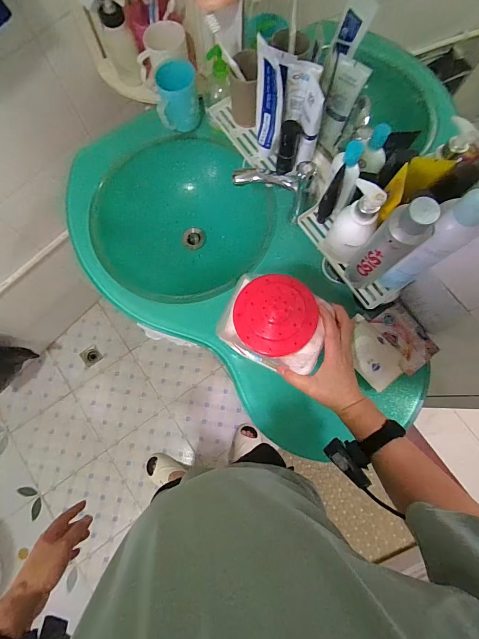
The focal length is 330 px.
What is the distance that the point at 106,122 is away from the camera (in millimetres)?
846

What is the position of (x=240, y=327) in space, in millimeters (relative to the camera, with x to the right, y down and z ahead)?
(1, 12, 468)

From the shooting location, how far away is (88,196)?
716 mm

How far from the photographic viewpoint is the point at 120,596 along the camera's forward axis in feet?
0.83

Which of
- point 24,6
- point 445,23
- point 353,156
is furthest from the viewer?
point 445,23

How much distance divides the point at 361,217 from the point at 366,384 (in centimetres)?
30.9

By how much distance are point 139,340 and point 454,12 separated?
1689mm

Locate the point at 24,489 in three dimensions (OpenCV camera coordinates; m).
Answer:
(-0.852, 0.672, 1.289)

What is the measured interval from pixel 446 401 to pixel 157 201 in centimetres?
81.3

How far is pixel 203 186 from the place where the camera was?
0.80 metres

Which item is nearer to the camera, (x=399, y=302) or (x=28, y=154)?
(x=399, y=302)

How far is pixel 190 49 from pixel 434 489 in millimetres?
931

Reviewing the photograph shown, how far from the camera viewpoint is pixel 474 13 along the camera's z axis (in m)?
1.15

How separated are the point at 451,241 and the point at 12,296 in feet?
3.91

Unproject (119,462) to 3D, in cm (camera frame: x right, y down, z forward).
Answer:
(-48.8, 57.9, 132.4)

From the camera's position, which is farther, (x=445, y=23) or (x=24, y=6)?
(x=445, y=23)

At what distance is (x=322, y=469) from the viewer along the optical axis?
0.59 meters

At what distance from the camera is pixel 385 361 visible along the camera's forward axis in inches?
23.43

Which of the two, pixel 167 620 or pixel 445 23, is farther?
pixel 445 23

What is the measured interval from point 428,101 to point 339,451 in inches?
31.64

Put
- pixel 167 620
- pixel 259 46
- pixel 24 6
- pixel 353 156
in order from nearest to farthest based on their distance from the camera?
pixel 167 620, pixel 259 46, pixel 353 156, pixel 24 6

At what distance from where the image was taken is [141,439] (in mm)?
1340

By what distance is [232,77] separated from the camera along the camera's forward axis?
22.43 inches
